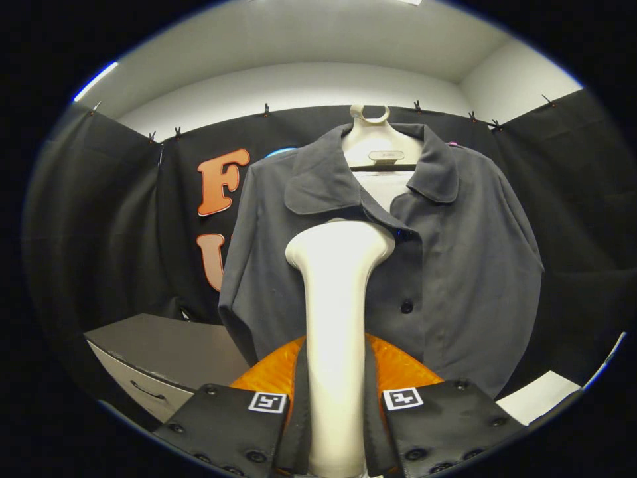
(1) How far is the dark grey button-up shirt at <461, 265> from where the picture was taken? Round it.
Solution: The dark grey button-up shirt at <461, 265> appears at a camera distance of 22 centimetres.
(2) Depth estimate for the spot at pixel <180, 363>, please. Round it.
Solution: The camera sees the spot at pixel <180, 363> at a depth of 30 centimetres.
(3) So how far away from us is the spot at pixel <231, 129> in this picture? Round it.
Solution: Measured from the camera, the spot at pixel <231, 129> is 99 centimetres away.
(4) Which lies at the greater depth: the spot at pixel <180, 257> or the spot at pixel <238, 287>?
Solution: In this photo, of the spot at pixel <180, 257> and the spot at pixel <238, 287>, the more distant one is the spot at pixel <180, 257>.
